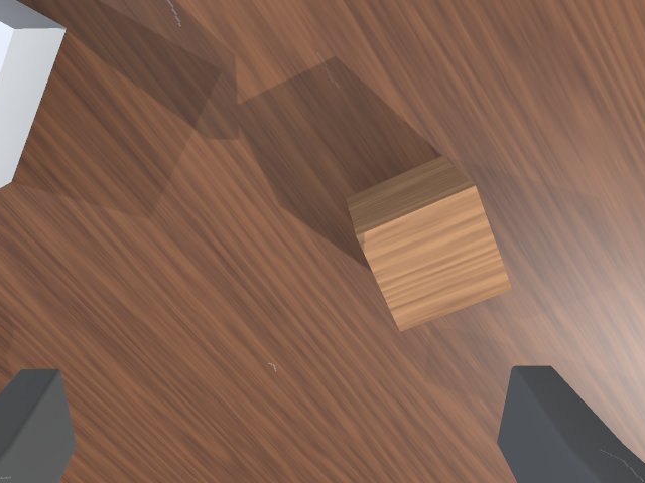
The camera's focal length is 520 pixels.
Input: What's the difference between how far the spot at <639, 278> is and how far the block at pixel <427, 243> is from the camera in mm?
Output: 41 millimeters
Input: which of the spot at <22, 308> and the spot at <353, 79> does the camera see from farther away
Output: The spot at <22, 308>
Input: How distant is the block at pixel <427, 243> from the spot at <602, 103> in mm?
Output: 67 millimeters
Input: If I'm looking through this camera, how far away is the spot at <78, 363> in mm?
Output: 178 millimeters
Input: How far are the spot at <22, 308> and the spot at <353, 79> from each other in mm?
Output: 130 millimeters
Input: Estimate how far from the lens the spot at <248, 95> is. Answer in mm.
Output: 146 millimeters
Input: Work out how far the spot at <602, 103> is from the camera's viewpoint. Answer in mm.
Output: 151 millimeters
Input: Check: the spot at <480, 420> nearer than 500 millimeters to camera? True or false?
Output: True
